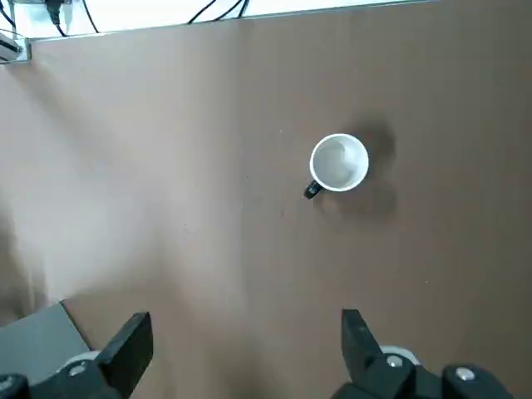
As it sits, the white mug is 7.6 cm tall.
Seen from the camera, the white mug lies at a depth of 60.8 cm.
